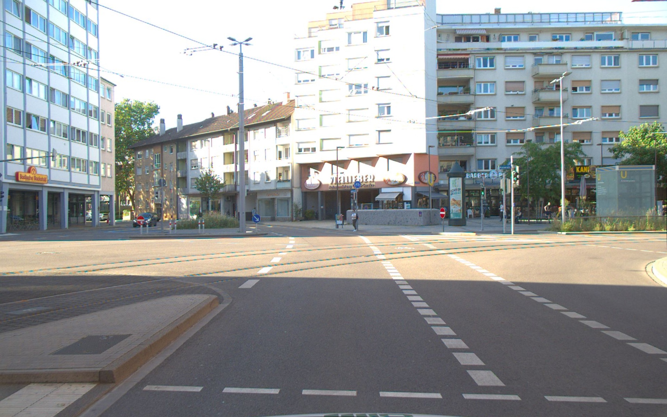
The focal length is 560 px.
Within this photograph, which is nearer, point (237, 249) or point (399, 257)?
point (399, 257)

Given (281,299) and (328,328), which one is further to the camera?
(281,299)

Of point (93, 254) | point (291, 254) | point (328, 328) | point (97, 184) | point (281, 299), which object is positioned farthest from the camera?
point (97, 184)

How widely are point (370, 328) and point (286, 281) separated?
5025 mm

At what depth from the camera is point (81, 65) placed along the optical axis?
52.1ft

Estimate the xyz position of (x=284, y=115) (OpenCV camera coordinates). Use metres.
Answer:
(-7.01, -10.96, 72.04)

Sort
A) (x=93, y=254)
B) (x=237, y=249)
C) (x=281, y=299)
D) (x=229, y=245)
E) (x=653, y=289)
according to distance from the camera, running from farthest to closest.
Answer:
(x=229, y=245)
(x=237, y=249)
(x=93, y=254)
(x=653, y=289)
(x=281, y=299)

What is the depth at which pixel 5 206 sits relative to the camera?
143 ft

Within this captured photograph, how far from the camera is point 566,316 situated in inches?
331

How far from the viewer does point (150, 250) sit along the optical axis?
21.1 metres

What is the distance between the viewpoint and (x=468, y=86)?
62.9 metres

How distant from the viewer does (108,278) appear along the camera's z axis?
1276 centimetres

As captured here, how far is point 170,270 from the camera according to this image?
47.1 feet

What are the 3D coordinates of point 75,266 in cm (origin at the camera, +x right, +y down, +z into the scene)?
(-771, 171, 1639)

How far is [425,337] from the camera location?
692 centimetres

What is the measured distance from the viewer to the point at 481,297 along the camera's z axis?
1007cm

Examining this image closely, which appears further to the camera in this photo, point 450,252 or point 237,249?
point 237,249

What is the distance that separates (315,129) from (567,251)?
5255cm

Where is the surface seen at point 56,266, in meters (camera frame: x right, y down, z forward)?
(-8.11, 1.69, 16.11)

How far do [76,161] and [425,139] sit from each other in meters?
35.2

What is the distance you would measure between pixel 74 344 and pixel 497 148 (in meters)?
61.5

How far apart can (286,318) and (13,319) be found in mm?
4078

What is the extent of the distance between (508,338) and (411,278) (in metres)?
5.70
